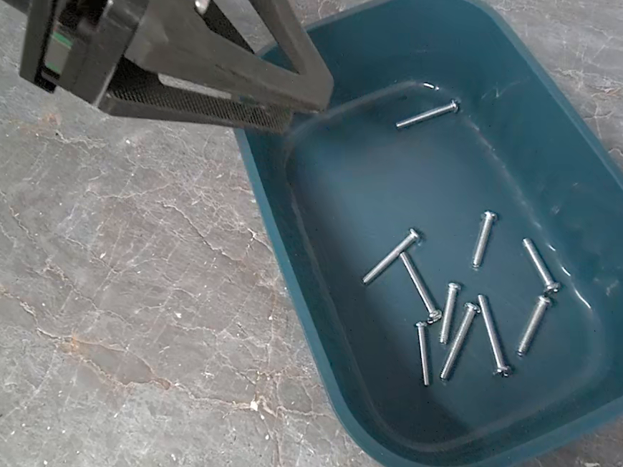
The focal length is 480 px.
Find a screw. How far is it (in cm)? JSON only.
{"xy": [543, 301], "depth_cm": 27.2}
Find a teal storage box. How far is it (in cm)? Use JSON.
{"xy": [352, 179], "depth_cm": 32.2}
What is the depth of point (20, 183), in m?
0.35
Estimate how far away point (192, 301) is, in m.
0.30
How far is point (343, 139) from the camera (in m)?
0.34
